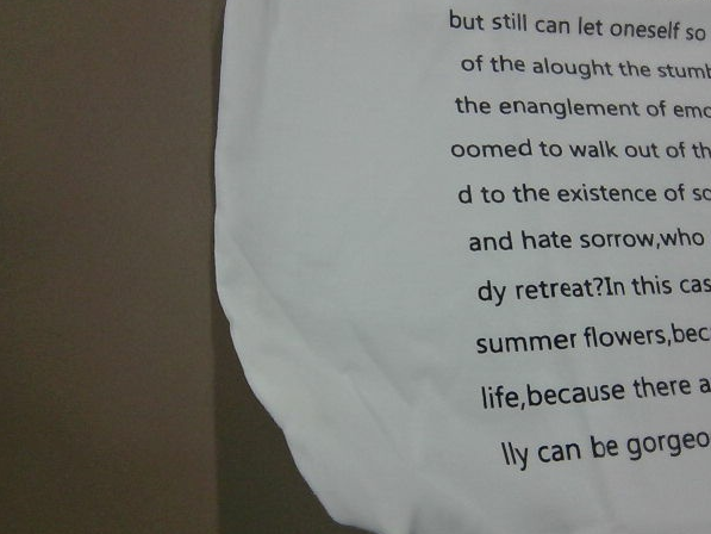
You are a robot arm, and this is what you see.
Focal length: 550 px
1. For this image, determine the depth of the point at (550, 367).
About 235 millimetres from the camera.
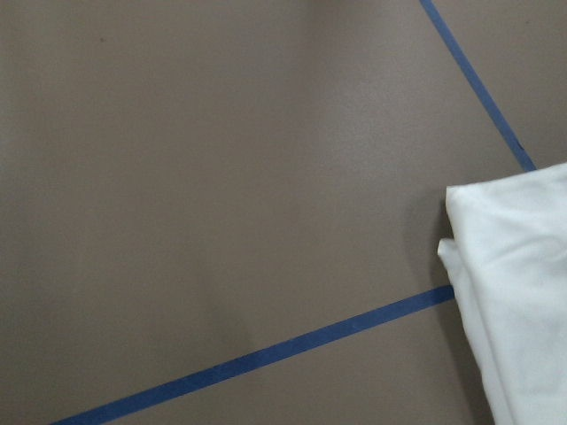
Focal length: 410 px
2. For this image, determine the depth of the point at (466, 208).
About 291 millimetres from the camera.
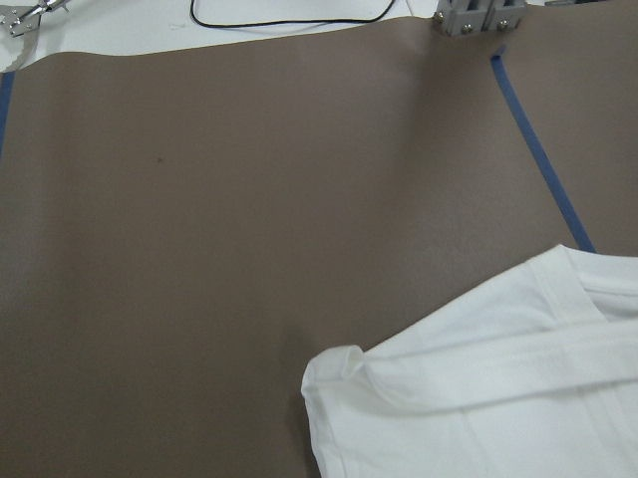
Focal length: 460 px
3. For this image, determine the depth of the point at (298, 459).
About 248 millimetres from the camera.
